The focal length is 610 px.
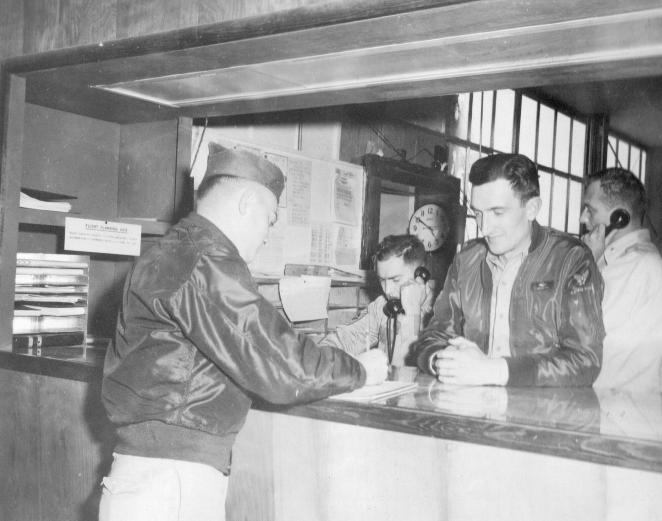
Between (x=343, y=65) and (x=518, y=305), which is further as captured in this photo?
(x=518, y=305)

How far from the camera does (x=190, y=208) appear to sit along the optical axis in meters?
2.85

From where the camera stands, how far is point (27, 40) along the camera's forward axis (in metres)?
2.23

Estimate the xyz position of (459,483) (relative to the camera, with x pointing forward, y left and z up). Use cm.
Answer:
(153, -32, -56)

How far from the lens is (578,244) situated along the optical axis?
2.31 metres

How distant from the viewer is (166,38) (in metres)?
1.82

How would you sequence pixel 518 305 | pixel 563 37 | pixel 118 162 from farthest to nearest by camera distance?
pixel 118 162 → pixel 518 305 → pixel 563 37

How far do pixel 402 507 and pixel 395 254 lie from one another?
209 cm

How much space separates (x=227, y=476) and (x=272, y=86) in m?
1.32

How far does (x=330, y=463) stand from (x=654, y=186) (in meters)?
11.5

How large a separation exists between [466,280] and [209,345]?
4.73ft

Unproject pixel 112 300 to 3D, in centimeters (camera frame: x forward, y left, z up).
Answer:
(295, 105, -19)

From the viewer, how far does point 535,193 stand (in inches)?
97.3

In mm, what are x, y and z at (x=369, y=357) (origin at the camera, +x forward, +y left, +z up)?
(1784, -112, -283)

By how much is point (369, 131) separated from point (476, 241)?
2.93m

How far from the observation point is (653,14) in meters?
1.44

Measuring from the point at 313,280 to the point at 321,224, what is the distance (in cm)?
60

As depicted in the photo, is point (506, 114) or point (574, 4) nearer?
point (574, 4)

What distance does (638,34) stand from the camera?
5.06 feet

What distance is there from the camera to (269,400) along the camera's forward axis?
1.51 m

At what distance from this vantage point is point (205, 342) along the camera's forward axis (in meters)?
1.46

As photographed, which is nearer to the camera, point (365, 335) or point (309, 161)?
point (365, 335)

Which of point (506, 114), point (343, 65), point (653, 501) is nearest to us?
point (653, 501)
